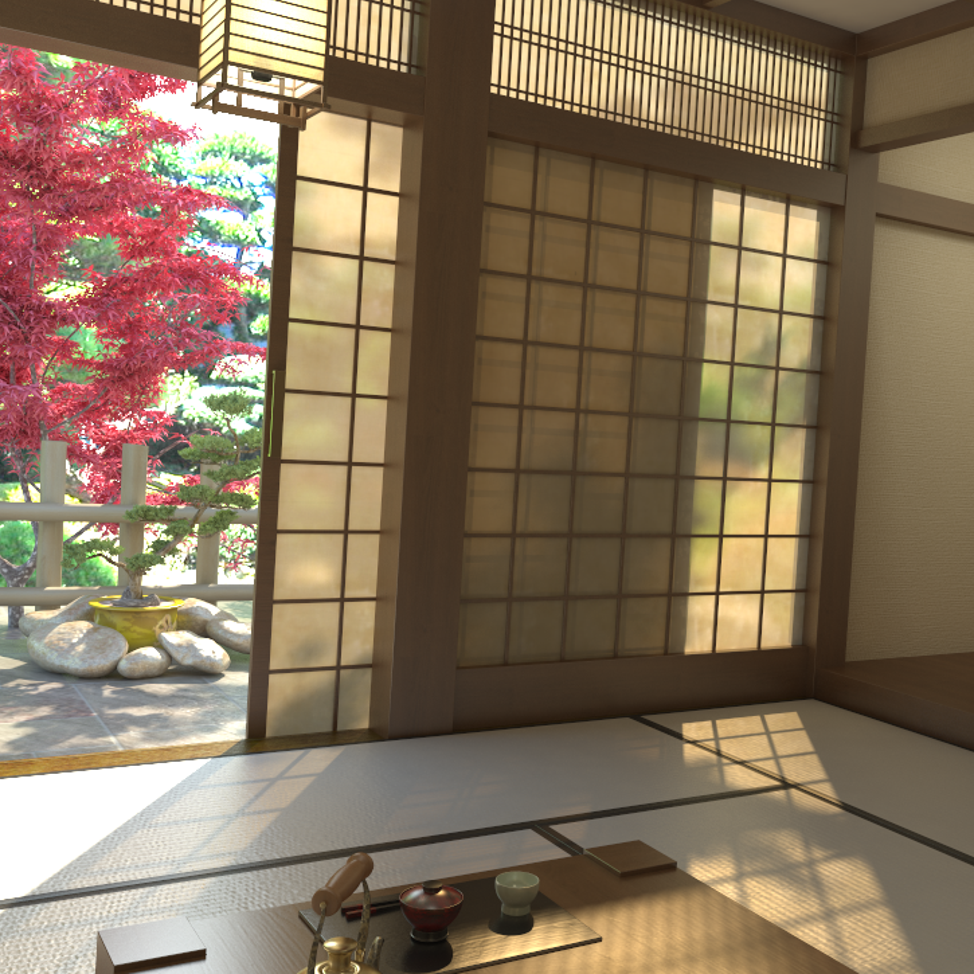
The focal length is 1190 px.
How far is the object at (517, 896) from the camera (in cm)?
199.7
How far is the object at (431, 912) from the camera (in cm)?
187.7
